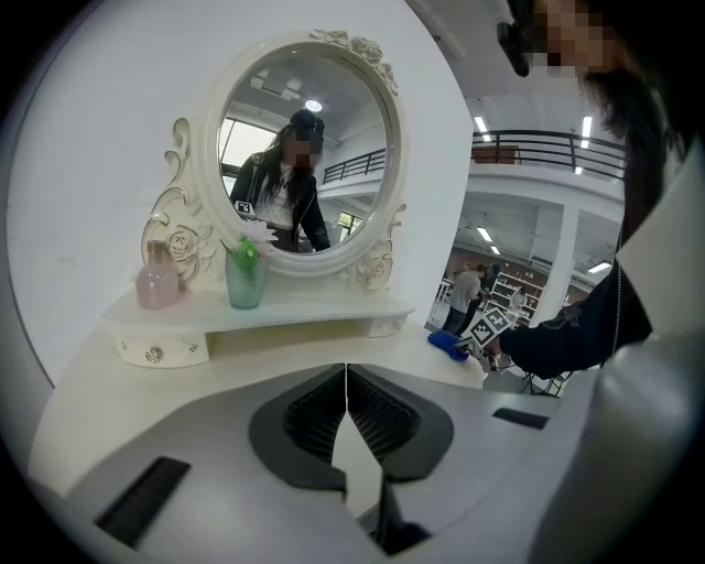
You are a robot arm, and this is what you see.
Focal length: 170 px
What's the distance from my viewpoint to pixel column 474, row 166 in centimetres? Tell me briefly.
The z-distance from the camera to pixel column 474, row 166 is 204.0 cm.

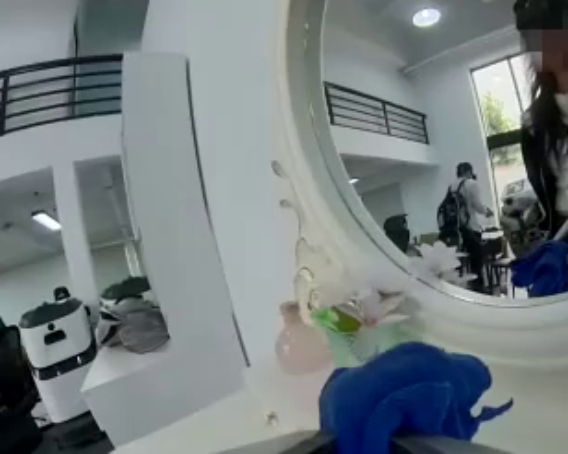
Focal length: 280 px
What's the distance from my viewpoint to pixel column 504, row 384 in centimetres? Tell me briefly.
The z-distance from the camera to pixel column 504, row 384 is 17.3 cm.

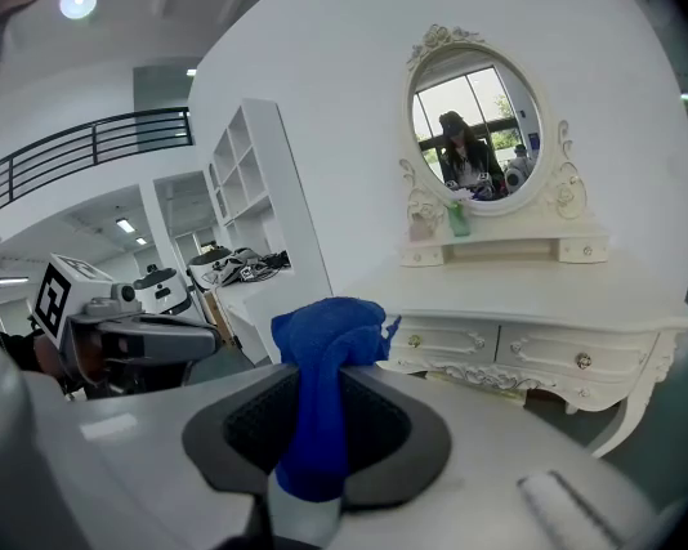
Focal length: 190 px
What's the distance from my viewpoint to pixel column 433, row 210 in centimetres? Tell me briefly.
The z-distance from the camera to pixel column 433, row 210 is 71.5 cm.

